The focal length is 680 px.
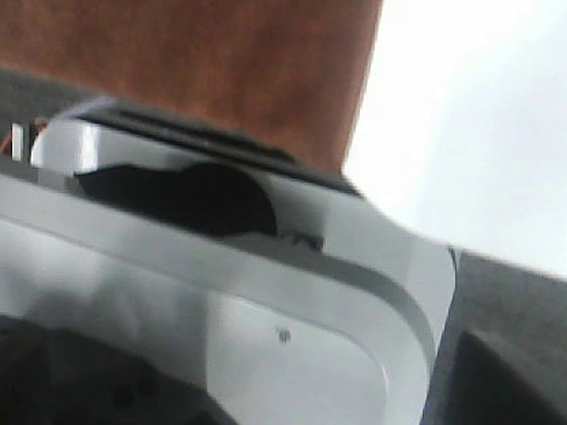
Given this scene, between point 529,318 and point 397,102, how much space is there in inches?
33.29

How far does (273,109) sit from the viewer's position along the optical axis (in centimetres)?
26.2

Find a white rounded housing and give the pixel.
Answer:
(169,297)

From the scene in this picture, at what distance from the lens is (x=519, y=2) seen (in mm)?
222

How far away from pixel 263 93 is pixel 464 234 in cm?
9.2

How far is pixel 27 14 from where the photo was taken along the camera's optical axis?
0.282 meters

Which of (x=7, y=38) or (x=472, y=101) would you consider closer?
(x=472, y=101)

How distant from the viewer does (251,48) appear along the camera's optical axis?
0.838 ft

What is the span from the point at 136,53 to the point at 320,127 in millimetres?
81

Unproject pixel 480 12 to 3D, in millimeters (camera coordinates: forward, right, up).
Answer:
(227, 64, 65)

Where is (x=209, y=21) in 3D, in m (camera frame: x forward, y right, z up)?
(0.257, -0.028, 0.073)

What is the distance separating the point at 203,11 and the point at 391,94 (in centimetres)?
7.7

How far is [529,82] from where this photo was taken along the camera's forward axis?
0.753 ft

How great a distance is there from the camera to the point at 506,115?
236 millimetres

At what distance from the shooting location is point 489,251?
0.833 feet

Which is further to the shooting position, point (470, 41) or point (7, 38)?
point (7, 38)

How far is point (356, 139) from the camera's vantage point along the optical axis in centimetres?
25.6
